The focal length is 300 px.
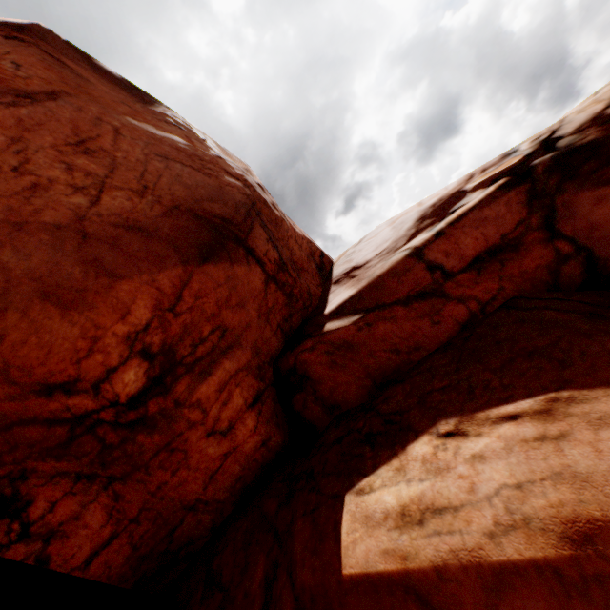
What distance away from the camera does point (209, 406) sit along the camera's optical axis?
17.8 feet

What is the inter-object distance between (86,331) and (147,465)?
8.47 ft

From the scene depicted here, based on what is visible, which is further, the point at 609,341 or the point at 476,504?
the point at 609,341

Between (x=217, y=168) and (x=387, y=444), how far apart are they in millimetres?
7011

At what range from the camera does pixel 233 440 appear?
5793 millimetres

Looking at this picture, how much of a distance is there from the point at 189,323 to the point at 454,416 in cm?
452

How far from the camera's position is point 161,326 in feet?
16.3

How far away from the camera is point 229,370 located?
5.67 meters

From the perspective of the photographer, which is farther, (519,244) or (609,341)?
(519,244)

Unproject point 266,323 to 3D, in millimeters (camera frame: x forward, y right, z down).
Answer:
(6992, -885, 426)

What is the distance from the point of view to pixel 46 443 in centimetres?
458

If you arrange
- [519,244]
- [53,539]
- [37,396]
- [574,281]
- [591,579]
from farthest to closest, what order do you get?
[519,244], [574,281], [53,539], [37,396], [591,579]

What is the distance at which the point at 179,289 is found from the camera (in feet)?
17.5

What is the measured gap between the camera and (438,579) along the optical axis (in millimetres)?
3207

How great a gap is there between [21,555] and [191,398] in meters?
3.12

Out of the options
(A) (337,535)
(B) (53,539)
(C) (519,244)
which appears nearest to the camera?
(A) (337,535)

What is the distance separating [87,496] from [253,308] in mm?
4176

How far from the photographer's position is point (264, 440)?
6113mm

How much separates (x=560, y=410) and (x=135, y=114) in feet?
32.6

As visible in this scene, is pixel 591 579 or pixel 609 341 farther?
pixel 609 341

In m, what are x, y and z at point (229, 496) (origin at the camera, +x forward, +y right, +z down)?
(6.02, -1.50, 3.77)

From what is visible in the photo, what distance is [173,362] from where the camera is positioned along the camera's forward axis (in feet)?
16.7

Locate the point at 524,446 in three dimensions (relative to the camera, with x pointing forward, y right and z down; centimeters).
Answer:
(380, 274, 176)
